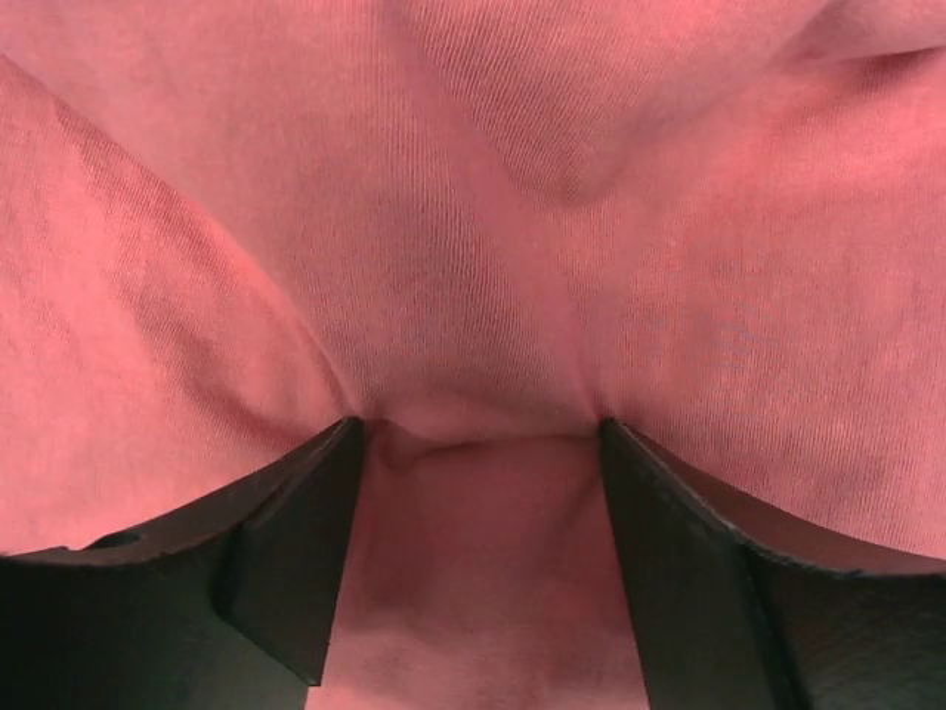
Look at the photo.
If the jaws kept going straight ahead, would they pass within 35 mm of the cloth @ (484, 228)? Return a boolean.
Answer:
False
Would moving the gripper 30 mm in its pointing direction leave it still before the cloth @ (484, 228)? Return a boolean.
Answer:
False
